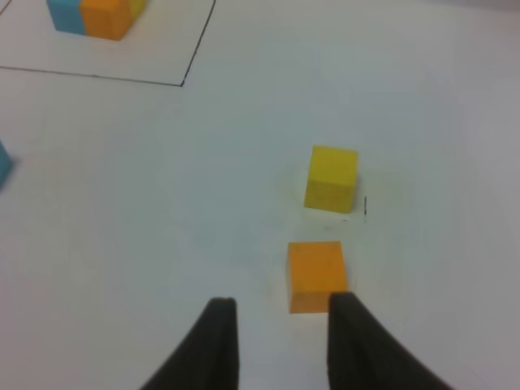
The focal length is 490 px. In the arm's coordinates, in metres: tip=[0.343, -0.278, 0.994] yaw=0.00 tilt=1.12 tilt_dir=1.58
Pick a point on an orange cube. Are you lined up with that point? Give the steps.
Orange cube: at (318, 275)
Going straight down, the gripper lands: below the image
Gap right in the image ≈ 0.042 m
Gap up in the image ≈ 0.136 m
Image right, in the arm's axes = (cos(yaw), sin(yaw)) = (cos(0.00), sin(0.00)) = (1.000, 0.000)
Image up, in the arm's axes = (-sin(yaw), cos(yaw)) = (0.000, 1.000)
Move = gap right · image right + gap up · image up = 0.042 · (1.000, 0.000) + 0.136 · (0.000, 1.000) = (0.042, 0.136) m
New position = tip + move = (0.343, -0.278) + (0.042, 0.136) = (0.385, -0.142) m
Distance to move = √(0.042² + 0.136²) = 0.142 m
Lined up (within 0.02 m)? 0.142 ≥ 0.02, so no
